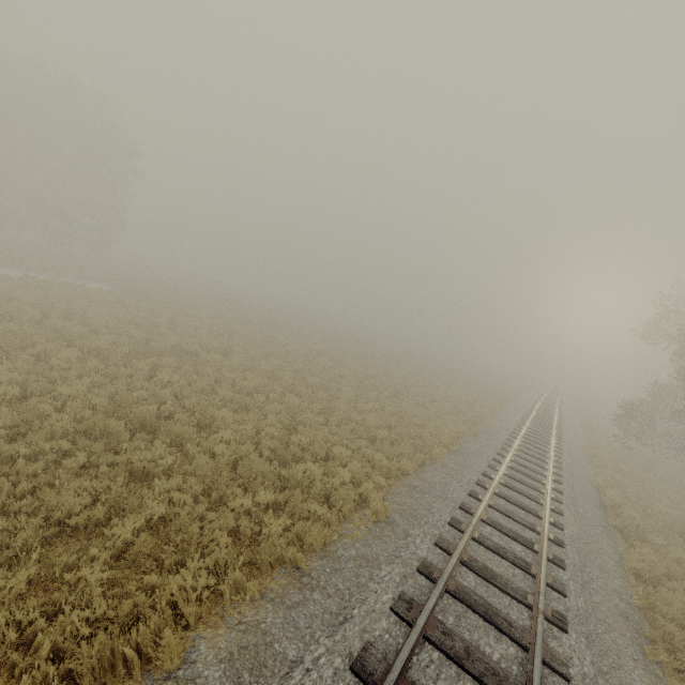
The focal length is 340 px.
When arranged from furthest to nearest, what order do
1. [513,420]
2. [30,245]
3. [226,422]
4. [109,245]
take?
[109,245] > [30,245] > [513,420] > [226,422]

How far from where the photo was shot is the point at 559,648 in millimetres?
5633

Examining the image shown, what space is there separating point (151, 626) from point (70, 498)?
2774mm

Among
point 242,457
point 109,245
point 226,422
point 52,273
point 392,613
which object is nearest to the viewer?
point 392,613

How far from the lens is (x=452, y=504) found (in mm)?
9172

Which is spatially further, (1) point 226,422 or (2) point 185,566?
(1) point 226,422

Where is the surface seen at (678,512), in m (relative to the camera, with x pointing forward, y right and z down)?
(14.96, 14.66, 7.41)

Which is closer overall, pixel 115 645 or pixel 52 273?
pixel 115 645

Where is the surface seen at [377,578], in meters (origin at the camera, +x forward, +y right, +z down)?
(6.00, 0.61, 4.13)

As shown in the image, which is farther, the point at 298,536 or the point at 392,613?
the point at 298,536

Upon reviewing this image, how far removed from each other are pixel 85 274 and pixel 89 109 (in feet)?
60.1

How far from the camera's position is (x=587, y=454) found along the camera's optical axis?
2100cm

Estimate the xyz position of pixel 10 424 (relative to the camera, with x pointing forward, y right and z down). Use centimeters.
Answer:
(751, -728, 179)

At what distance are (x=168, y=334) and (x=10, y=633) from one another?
52.3ft

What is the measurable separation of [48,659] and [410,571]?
5.23m

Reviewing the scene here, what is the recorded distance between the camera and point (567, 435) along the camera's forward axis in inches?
938

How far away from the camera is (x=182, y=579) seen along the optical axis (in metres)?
5.25

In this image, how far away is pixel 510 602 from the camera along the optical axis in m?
6.30

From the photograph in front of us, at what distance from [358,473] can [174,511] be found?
195 inches
